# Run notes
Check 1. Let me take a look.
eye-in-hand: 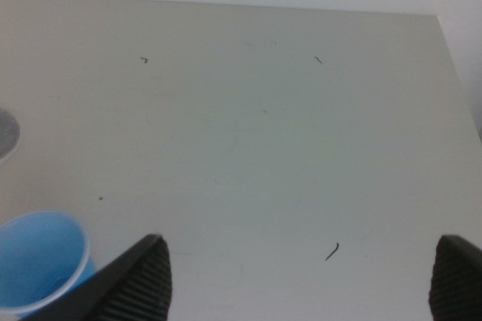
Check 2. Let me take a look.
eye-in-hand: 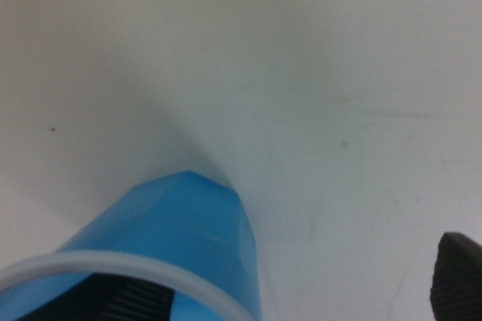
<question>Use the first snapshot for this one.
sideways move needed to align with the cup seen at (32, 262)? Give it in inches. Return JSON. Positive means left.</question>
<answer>{"left_in": 7}</answer>
